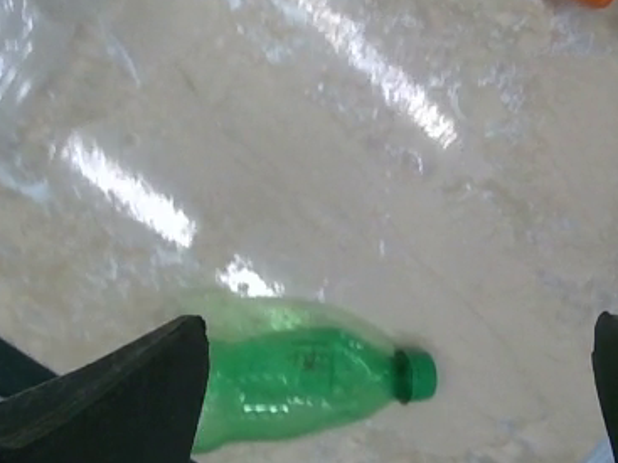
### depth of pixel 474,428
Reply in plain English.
Pixel 474,428 has a depth from the camera of 422 mm.

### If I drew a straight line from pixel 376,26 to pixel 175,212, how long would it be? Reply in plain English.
The 3D distance between pixel 376,26 and pixel 175,212 comes to 150 mm.

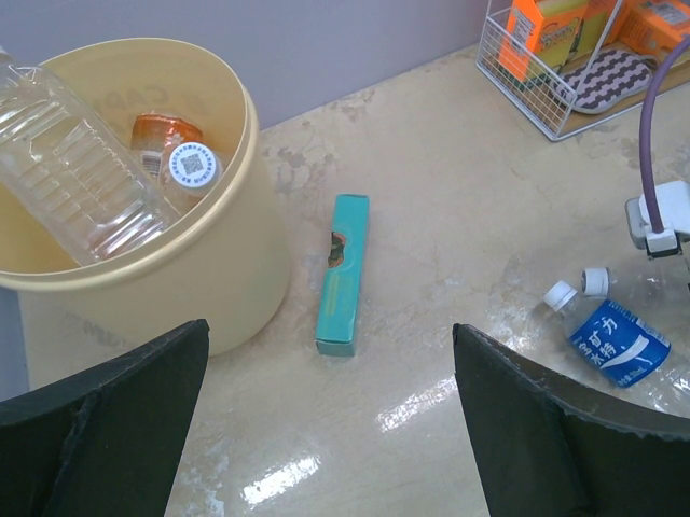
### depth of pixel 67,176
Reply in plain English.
Pixel 67,176 has a depth from the camera of 306 mm.

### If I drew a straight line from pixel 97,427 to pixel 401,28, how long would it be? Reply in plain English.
The 3D distance between pixel 97,427 and pixel 401,28 comes to 674 mm.

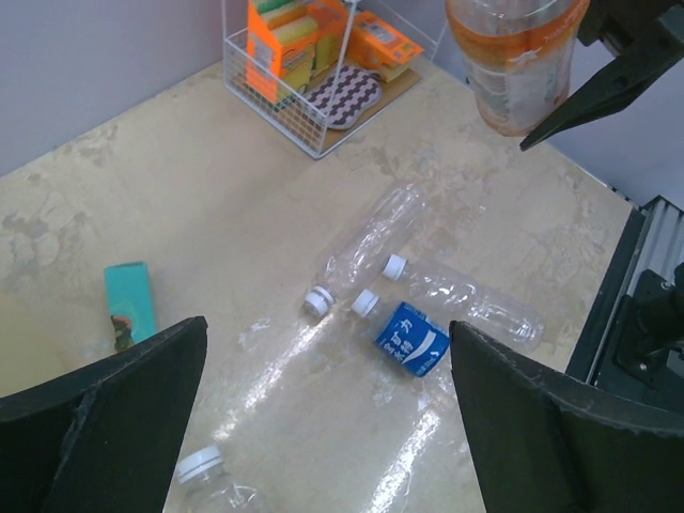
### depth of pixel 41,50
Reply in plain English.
Pixel 41,50 has a depth from the camera of 451 mm.

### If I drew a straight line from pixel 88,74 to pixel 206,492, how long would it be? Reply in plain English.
The 3D distance between pixel 88,74 and pixel 206,492 comes to 503 mm.

